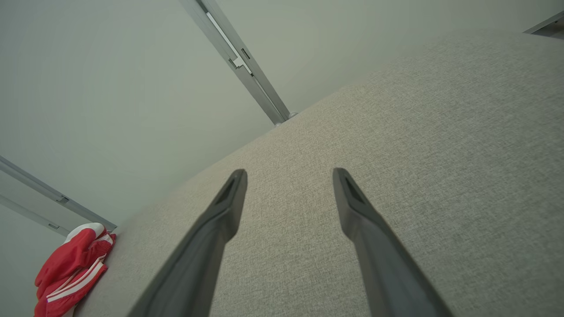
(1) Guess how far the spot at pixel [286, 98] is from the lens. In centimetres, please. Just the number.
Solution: 68.3
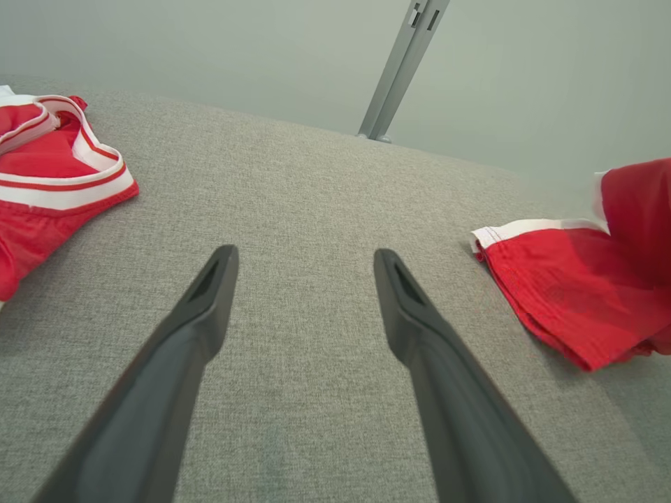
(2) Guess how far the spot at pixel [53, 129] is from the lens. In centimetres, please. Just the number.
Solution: 21.6
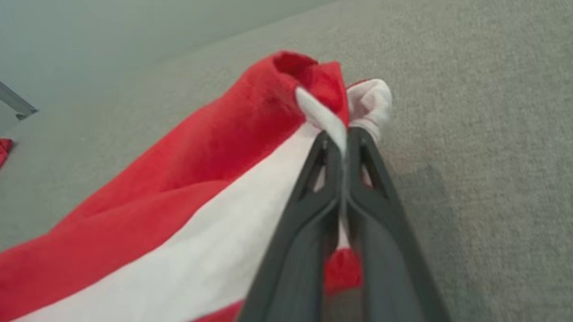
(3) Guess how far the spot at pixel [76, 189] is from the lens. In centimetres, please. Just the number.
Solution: 33.5
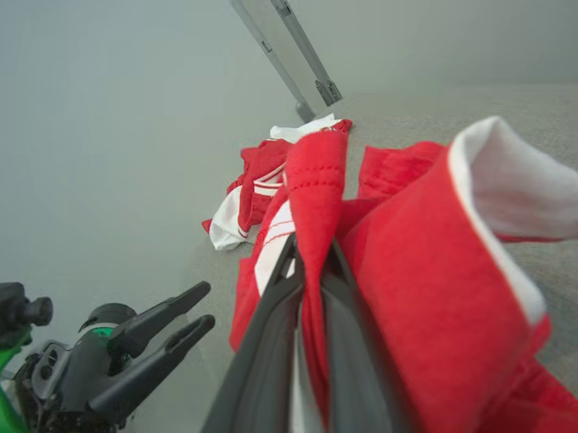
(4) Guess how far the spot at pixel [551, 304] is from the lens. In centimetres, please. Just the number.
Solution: 14.3
